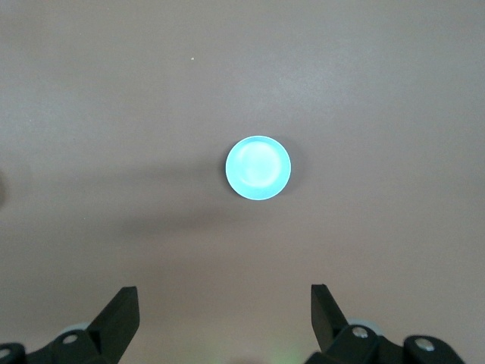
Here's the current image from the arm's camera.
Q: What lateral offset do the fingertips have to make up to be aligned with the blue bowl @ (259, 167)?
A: 4.3 centimetres to the right.
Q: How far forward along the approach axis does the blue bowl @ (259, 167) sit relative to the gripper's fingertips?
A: 42.6 centimetres.
